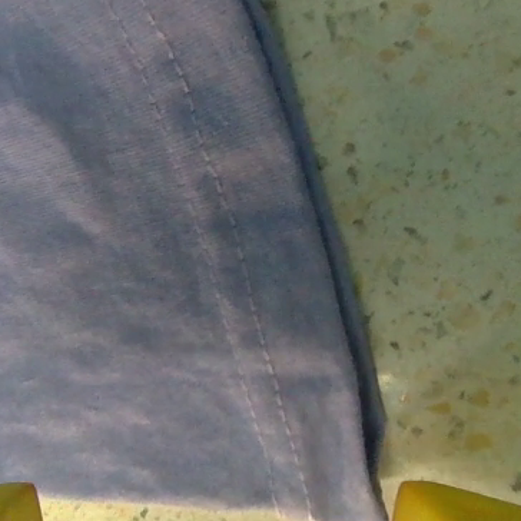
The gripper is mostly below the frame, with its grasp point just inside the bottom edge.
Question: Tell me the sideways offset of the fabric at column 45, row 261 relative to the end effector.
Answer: Left 0.035m

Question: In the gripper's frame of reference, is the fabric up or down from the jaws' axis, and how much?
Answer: Up 0.030m

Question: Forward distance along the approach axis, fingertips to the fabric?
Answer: 0.037m

